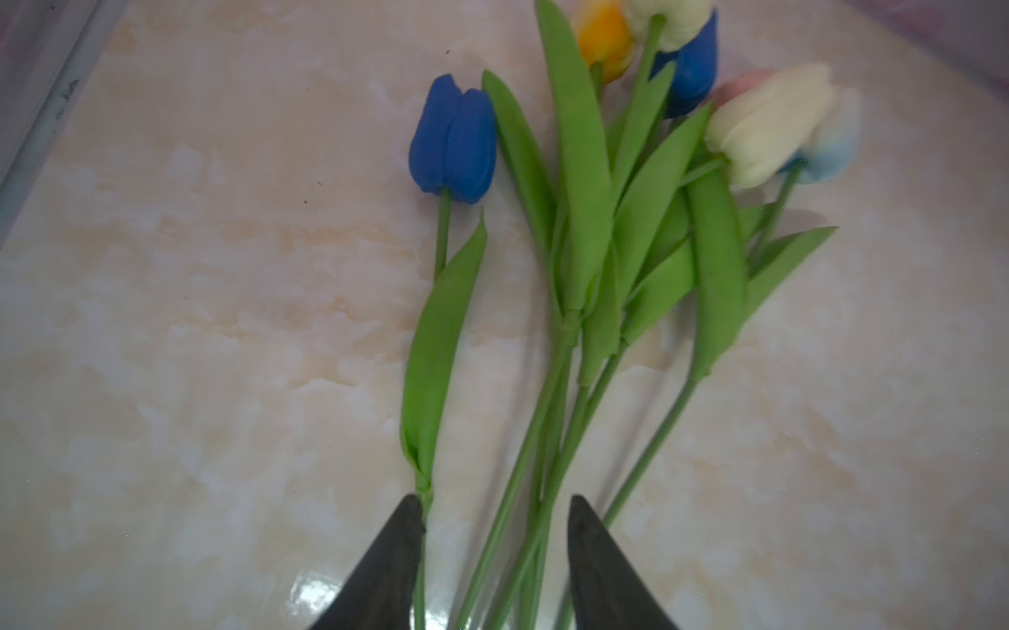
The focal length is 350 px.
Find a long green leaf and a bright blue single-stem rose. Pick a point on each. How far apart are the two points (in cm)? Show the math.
Long green leaf: at (439, 326), depth ≈ 15.1 cm
Bright blue single-stem rose: at (453, 147), depth ≈ 13.7 cm
Gap across the image ≈ 6.6 cm
Depth gap = 15.1 - 13.7 = 1.4 cm
Total distance = sqrt(gap across the image^2 + depth gap^2) = sqrt(6.6^2 + 1.4^2) = 6.7 cm
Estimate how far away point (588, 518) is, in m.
0.081
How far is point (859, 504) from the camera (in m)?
0.190
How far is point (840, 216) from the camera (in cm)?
19.7
